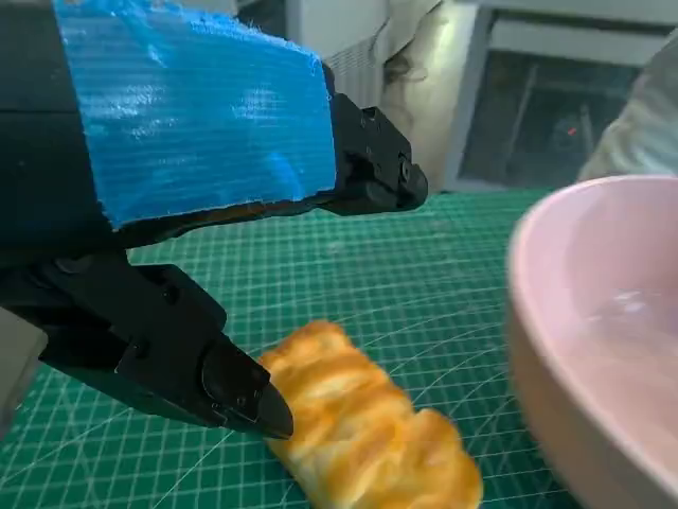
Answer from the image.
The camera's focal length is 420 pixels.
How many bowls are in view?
One
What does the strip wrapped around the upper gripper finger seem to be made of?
Adhesive tape
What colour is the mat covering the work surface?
Green
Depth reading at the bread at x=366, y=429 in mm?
161 millimetres.
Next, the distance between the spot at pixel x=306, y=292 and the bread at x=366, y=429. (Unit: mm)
126 millimetres.
